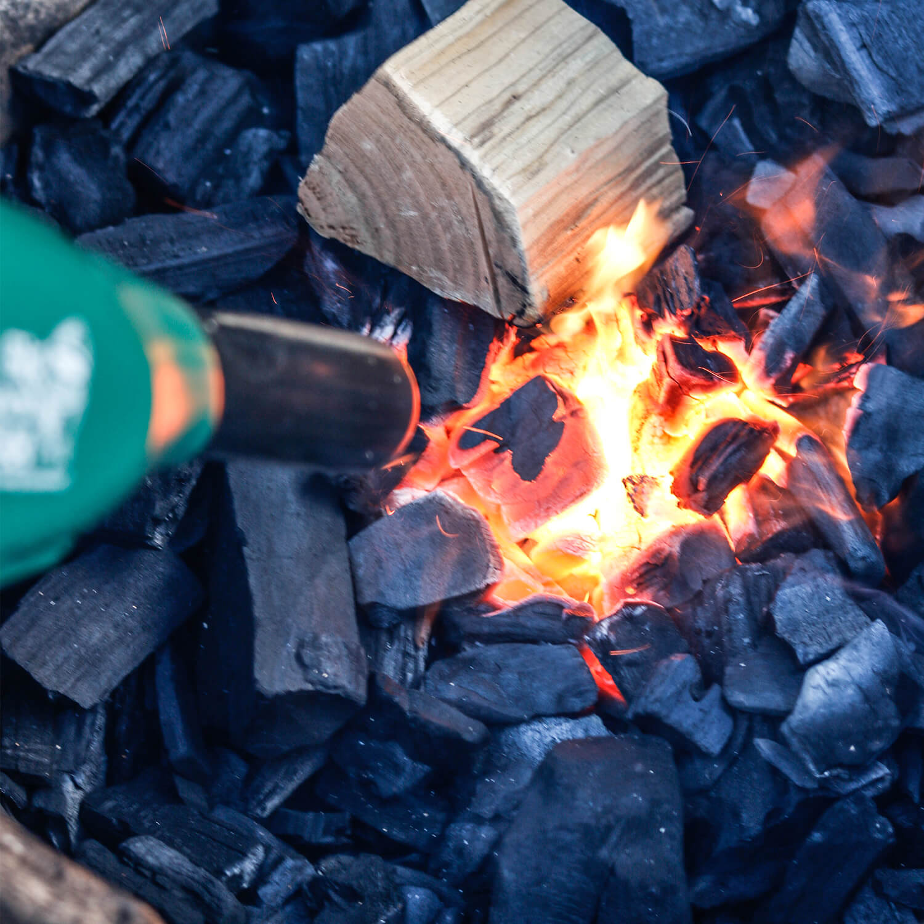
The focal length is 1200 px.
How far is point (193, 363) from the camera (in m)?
0.26
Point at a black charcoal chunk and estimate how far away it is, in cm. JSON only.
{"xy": [278, 613], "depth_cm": 39.2}
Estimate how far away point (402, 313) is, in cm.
42.6
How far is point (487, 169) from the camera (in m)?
0.38
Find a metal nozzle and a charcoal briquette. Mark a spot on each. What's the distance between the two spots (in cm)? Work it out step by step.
Metal nozzle: at (310, 393), depth: about 27.7 cm
Charcoal briquette: at (201, 244), depth: about 42.7 cm
Offset in the image plane: about 8.4 cm
Depth offset = 42.7 - 27.7 = 15.0 cm
Distance = sqrt(offset in the image plane^2 + depth offset^2) = sqrt(8.4^2 + 15.0^2) = 17.2 cm
